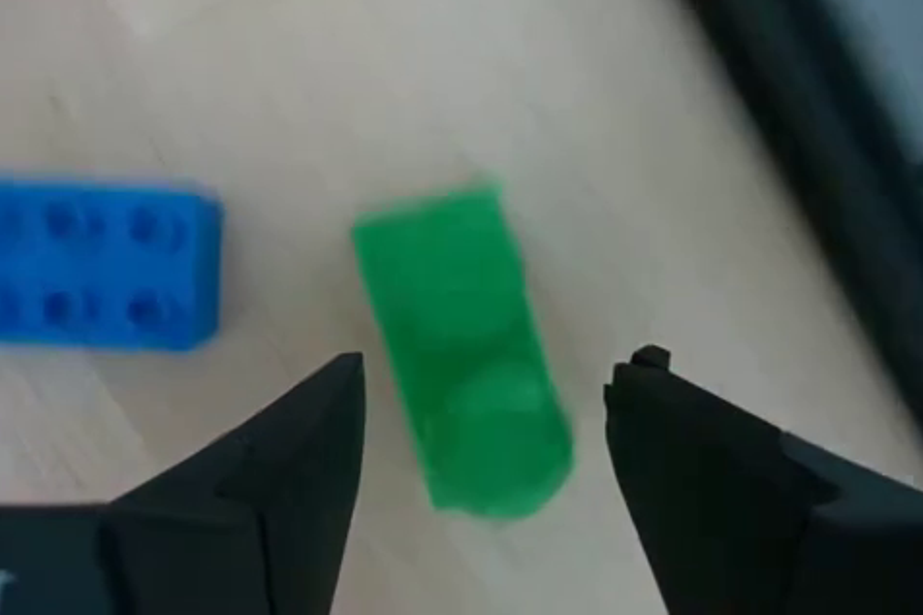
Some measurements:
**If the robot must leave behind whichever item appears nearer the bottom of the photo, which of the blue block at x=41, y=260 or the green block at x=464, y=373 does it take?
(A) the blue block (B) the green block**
(A)

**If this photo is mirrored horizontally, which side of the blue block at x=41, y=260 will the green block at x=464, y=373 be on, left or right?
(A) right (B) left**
(B)

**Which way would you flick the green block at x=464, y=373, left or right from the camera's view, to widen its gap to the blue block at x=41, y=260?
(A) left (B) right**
(B)

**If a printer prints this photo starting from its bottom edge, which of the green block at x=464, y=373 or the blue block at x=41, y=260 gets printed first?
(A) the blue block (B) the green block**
(B)

